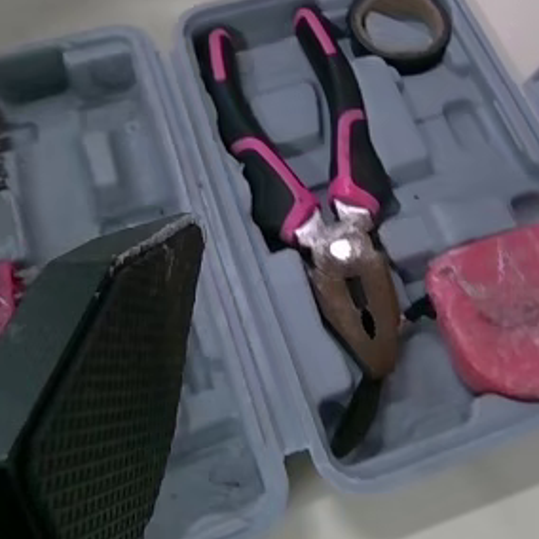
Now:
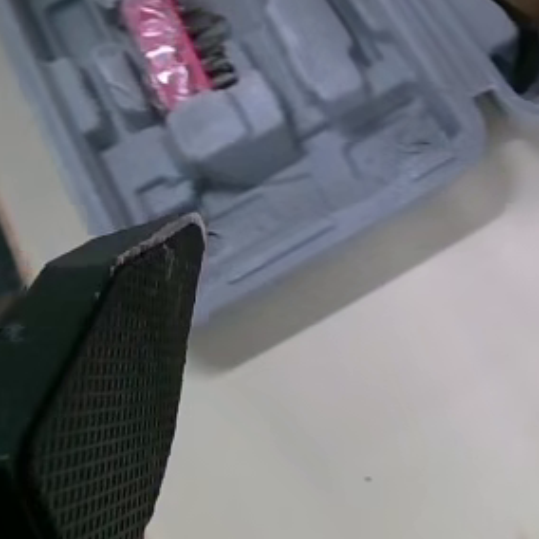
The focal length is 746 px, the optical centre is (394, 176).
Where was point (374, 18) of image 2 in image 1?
[212, 343]
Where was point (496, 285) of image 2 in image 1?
out of view
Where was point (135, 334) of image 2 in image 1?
on the gripper
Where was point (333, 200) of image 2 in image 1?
out of view
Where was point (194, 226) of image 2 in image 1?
on the gripper
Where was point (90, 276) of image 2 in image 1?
on the gripper
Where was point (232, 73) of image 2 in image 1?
hidden
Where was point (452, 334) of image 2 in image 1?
out of view
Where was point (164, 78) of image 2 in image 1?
out of view
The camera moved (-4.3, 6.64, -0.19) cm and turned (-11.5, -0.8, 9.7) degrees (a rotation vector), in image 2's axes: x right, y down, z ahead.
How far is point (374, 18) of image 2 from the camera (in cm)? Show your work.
Match in image 1: (212, 343)
Lens distortion: small
With the camera's turn undone = (212, 343) rotated by (11.5, 0.8, -9.7) degrees = (245, 217)
Disparity in y = 217 - 18 = 199 px
Pixels from centre = 217 - 176 = 41 px
Depth = (focal length × move down - pixels from centre × move ahead) / disparity = (746 × 6.64 - 41 × (-0.19)) / 199 = (4953.44 - (-7.79)) / 199 = 4961.23 / 199 = 24.9 cm
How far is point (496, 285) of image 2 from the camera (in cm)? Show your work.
Match in image 1: out of view, so can't triangulate
Depth by eye ≈ 22.8 cm
